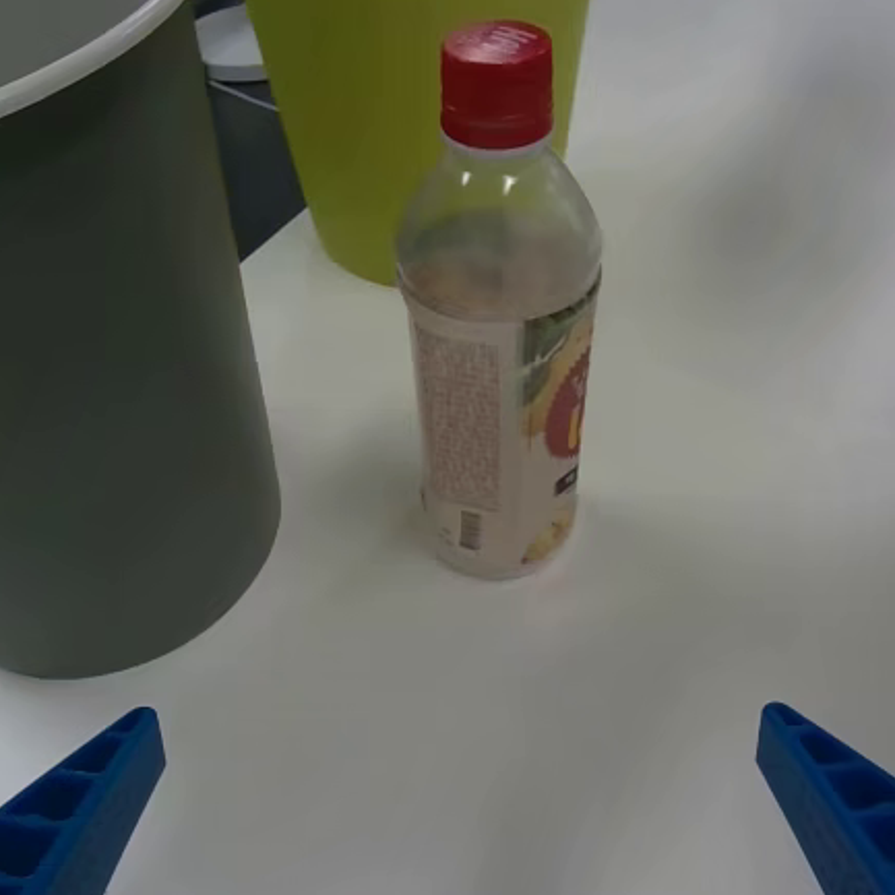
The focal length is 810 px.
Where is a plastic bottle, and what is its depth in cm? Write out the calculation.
Location: (499, 309)
Endpoints: (406, 299), (596, 299)
Size in the image = 596 - 406 = 190 px
Physical size ≈ 6.1 cm
Depth = focal length × physical size / size in the image = 810 × 6.1 / 190 = 26.0 cm
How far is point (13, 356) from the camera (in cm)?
21.2
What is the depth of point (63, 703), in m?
0.331
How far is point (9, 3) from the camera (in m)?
0.292
